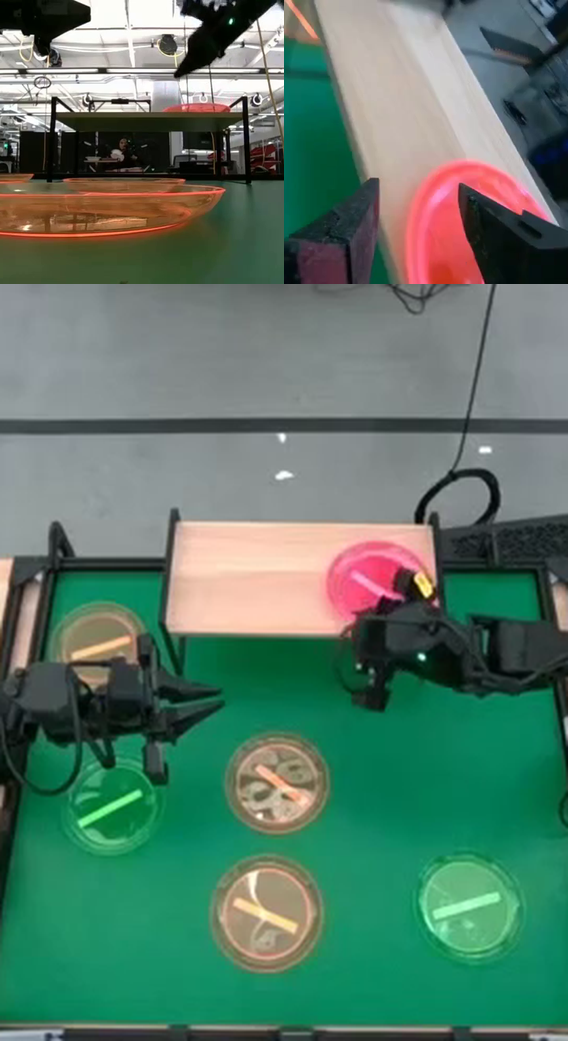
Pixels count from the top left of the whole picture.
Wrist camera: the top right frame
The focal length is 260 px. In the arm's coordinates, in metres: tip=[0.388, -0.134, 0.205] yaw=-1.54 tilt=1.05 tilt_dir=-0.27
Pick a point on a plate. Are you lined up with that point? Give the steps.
Plate: at (449, 209)
Going straight down, the gripper lands at: (309, 264)
Error right in the picture ≈ 0.061 m
Error up in the picture ≈ 0.017 m
Picture right, in the arm's axes = (cos(yaw), sin(yaw)) = (cos(-1.54), sin(-1.54)) = (0.031, -1.000)
Picture up, in the arm's axes = (-sin(yaw), cos(yaw)) = (1.000, 0.031)
Move = error right × picture right + error up × picture up = 0.061 × (0.031, -1.000) + 0.017 × (1.000, 0.031) = (0.019, -0.060) m
Target = tip + move = (0.388, -0.134) + (0.019, -0.060) = (0.407, -0.194) m
Distance to move = √(0.019² + (-0.060)²) = 0.063 m
Lined up (within 0.02 m)? 0.063 ≥ 0.02, so no
